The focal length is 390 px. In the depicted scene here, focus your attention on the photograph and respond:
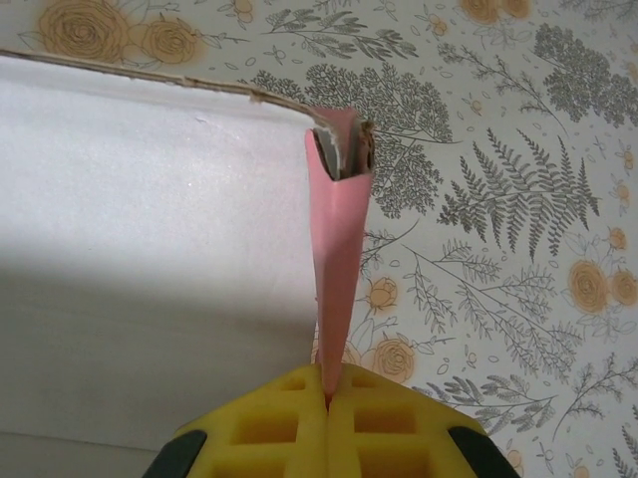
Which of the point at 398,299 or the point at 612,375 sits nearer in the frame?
the point at 398,299

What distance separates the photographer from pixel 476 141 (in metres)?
0.28

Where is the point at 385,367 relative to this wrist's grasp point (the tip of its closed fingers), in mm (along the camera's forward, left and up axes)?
(130, -35, -39)

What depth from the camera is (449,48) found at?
28.8 cm

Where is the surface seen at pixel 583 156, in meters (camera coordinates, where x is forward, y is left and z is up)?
(0.318, -0.216, 0.068)

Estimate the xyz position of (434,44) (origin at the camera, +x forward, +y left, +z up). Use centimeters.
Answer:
(28.4, -8.2, 14.3)

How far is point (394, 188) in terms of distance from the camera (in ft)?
0.81

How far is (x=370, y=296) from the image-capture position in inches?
8.99

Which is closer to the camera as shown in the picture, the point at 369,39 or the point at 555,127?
the point at 369,39

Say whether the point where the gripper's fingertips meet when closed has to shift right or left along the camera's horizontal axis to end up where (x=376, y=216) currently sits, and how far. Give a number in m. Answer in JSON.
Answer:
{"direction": "right", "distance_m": 0.032}

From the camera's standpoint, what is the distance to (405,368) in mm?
227

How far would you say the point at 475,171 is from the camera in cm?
27.4

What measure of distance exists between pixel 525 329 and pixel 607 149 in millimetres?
187

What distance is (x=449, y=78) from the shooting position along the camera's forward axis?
11.12 inches

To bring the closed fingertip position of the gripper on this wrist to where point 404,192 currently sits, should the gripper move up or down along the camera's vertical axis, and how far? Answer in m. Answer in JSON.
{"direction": "up", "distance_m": 0.065}

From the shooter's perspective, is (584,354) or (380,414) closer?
(380,414)

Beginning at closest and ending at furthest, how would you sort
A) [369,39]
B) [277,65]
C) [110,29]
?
1. [110,29]
2. [277,65]
3. [369,39]

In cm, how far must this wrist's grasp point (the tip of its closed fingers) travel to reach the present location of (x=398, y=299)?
14.8

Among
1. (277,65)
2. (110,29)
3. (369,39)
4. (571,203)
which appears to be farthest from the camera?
(571,203)

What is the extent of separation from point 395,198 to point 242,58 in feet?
0.41

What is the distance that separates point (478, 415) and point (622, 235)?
20.3 centimetres

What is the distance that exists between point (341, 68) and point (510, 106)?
0.14 meters

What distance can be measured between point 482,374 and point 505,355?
0.02 meters

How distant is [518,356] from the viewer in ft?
0.84

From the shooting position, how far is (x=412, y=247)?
0.802ft

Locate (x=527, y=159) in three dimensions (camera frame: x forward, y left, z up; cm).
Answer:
(29.5, -15.7, 6.0)

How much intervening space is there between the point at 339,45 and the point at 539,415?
0.912 feet
